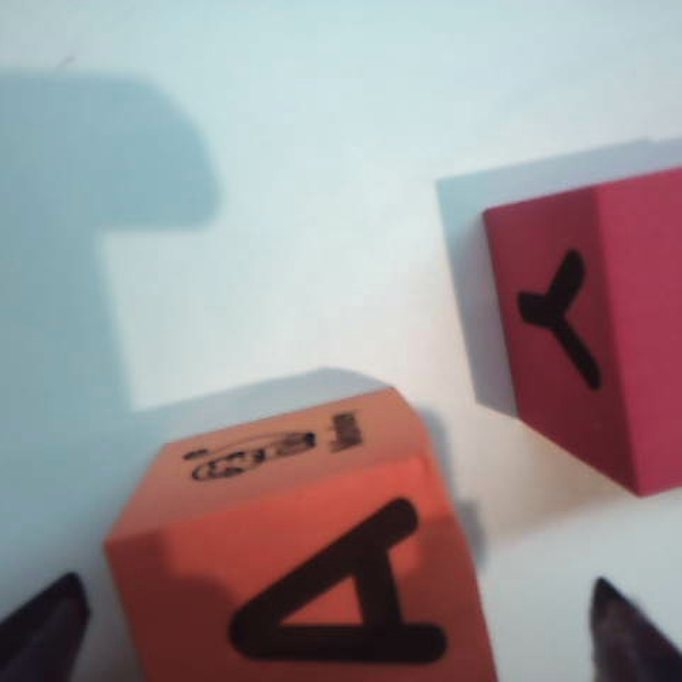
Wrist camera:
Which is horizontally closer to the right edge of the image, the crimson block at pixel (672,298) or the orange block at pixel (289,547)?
The crimson block.
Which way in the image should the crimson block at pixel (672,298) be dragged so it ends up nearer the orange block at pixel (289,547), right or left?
Left.
